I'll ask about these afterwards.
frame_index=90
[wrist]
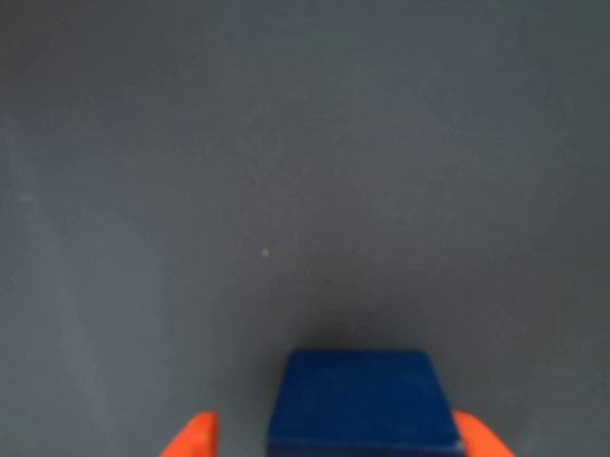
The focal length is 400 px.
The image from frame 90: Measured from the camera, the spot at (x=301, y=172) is 14 centimeters away.
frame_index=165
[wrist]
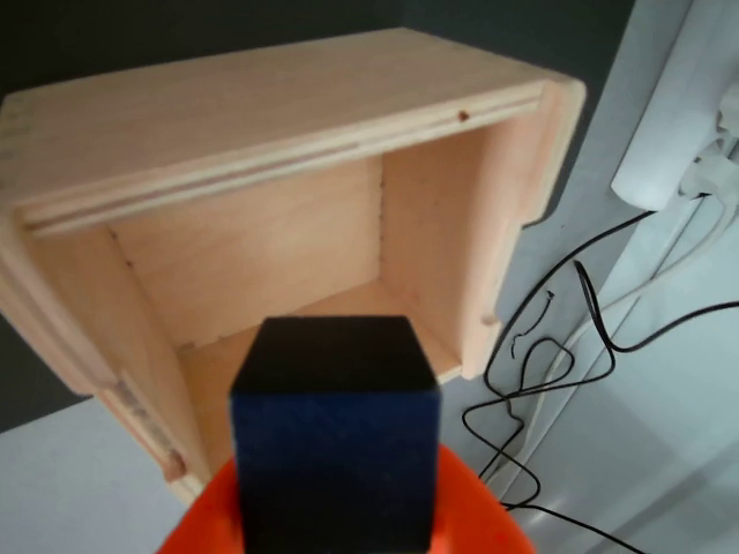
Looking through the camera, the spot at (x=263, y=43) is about 15 centimeters away.
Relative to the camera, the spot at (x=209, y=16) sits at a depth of 13 centimeters.
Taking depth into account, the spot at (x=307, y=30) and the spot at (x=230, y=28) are 3 centimeters apart.
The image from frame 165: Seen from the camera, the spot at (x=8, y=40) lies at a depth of 11 centimeters.
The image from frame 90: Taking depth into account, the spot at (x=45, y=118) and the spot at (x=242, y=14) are 8 centimeters apart.
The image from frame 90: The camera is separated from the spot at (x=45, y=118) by 14 centimeters.
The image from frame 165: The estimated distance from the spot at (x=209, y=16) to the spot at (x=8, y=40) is 6 centimeters.
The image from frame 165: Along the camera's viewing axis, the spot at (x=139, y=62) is 13 centimeters out.
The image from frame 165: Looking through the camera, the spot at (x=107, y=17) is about 12 centimeters away.
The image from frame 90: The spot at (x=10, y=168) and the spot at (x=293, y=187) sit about 10 centimeters from each other.
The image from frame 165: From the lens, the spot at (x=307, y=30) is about 15 centimeters away.
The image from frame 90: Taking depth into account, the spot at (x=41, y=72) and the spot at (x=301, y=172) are 9 centimeters apart.
